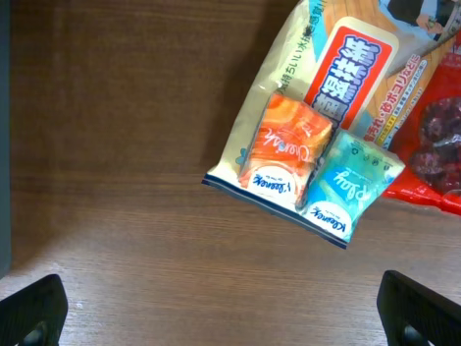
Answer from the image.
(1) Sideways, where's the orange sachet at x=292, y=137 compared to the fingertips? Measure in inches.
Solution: right 2.0 in
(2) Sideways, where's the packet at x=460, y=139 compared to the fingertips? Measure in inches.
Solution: right 7.2 in
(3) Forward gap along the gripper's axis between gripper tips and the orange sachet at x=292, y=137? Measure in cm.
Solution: 15.9 cm
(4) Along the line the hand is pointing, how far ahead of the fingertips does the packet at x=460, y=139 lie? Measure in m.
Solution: 0.162 m
